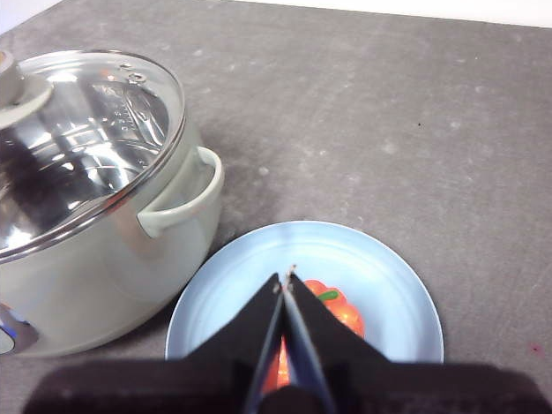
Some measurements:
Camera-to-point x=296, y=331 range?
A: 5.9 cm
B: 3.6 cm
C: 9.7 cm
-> C: 9.7 cm
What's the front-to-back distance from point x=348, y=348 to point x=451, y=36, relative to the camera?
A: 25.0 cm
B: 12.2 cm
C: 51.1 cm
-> C: 51.1 cm
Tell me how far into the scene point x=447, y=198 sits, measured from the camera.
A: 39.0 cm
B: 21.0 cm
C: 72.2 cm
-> A: 39.0 cm
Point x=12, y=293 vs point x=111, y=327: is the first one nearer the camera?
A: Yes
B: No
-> A: Yes
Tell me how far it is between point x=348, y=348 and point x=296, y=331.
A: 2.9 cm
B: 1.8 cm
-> B: 1.8 cm
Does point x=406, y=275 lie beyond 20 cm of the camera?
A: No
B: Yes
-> B: Yes
